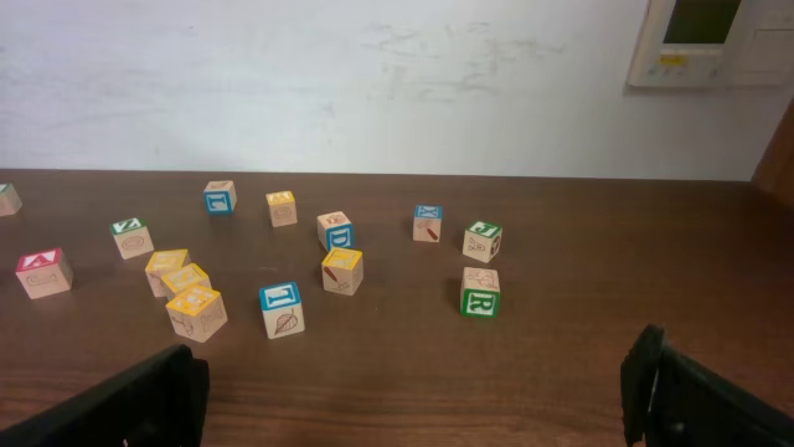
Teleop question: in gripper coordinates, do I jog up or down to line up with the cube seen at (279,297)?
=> down
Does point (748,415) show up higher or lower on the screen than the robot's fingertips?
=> lower
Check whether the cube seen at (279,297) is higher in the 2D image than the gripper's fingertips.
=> yes
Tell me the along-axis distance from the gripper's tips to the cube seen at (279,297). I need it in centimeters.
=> 19.7
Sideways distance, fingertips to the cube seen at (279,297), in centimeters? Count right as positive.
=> -9.3
